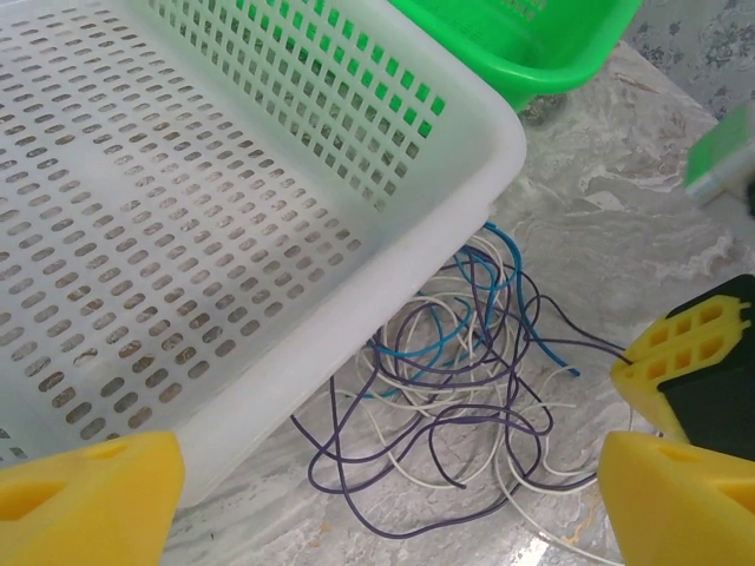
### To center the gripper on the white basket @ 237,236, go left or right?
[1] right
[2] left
2

